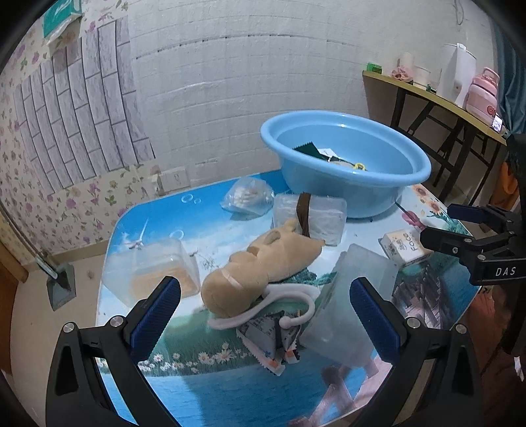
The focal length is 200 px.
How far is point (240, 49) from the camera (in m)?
0.492
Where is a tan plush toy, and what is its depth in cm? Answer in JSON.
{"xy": [263, 266], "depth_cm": 16.8}
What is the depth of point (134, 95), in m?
0.484
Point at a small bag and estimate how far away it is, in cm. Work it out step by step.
Location: (247, 197)
Edge pixels: (245, 214), (250, 176)
Size in the image = √((250 - 245)² + (214 - 176)²) = 38 px
Actual size ≈ 4.8 cm
Distance = focal length × actual size / size in the image = 200 × 4.8 / 38 = 25.3 cm
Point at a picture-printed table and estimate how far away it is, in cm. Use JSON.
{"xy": [214, 388], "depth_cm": 12.4}
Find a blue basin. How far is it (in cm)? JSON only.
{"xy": [345, 184], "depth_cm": 20.5}
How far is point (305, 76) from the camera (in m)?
0.611
